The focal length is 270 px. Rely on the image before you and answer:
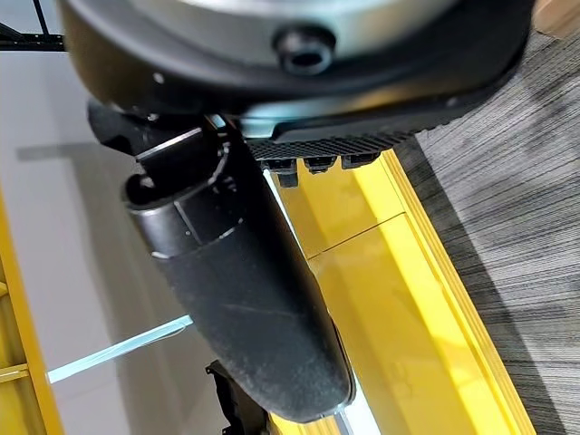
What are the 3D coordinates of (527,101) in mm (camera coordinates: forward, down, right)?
(519, -239, 457)

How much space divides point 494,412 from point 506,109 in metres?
0.602

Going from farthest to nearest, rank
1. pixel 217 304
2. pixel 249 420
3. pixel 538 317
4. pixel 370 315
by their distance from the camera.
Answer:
pixel 370 315
pixel 538 317
pixel 249 420
pixel 217 304

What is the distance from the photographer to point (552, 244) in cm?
54.2

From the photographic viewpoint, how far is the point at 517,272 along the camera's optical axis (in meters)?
0.602

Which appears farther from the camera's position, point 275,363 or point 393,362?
point 393,362

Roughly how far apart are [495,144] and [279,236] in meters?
0.699

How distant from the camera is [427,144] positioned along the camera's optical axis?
695 mm

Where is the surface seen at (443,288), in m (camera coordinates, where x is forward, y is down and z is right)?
(0.566, 0.128, 0.320)

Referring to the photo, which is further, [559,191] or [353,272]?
[353,272]

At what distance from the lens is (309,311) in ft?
0.239

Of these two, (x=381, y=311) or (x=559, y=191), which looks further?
(x=381, y=311)

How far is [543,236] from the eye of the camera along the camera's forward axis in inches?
21.69

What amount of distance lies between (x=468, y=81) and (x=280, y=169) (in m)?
0.081

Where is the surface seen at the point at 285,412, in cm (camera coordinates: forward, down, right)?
(8.3, 5.6, -0.1)

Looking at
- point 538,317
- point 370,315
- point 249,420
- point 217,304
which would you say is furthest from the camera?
point 370,315

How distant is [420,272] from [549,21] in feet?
1.477

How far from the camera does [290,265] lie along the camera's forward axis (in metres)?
0.068

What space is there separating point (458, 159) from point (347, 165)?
666 millimetres

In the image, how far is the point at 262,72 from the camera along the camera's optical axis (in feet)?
0.147

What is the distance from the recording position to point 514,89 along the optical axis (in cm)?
53.0

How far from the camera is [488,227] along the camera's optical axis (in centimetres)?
62.8

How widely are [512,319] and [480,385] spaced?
18.8 centimetres
